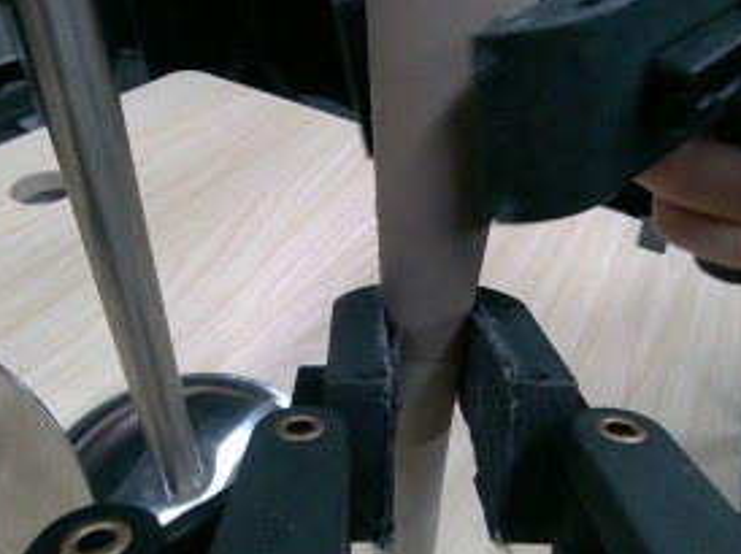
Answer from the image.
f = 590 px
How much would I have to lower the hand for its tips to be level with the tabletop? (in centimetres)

18.8 cm

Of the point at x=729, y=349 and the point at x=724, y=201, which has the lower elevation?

the point at x=729, y=349

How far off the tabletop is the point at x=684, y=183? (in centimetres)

19.0 cm

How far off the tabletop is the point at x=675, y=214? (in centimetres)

17.7 cm

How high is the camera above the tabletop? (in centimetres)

26.9 cm

